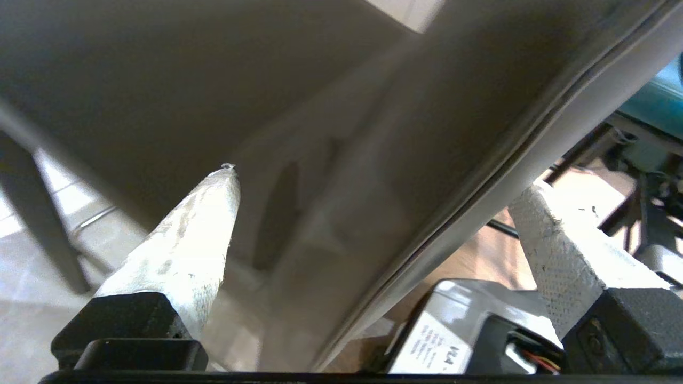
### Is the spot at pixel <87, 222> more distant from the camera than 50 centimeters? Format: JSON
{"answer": true}

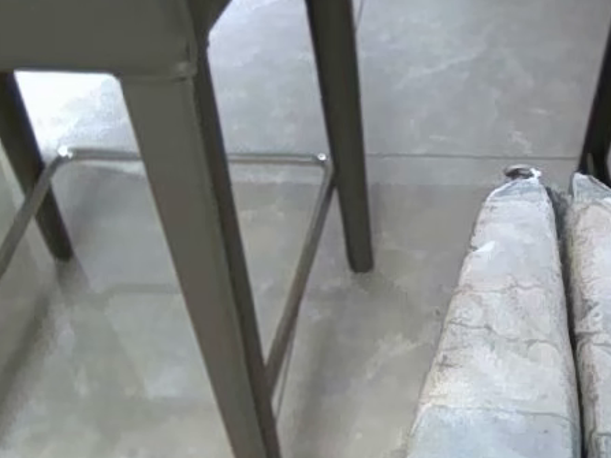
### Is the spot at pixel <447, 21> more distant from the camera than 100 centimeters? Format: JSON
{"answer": true}

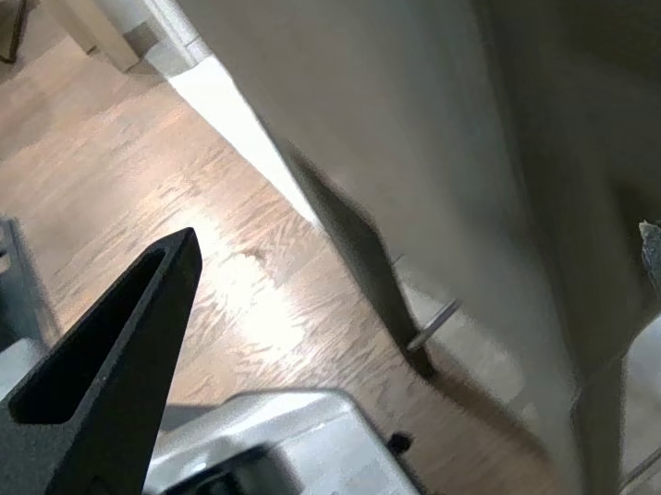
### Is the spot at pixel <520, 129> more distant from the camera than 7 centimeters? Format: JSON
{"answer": true}

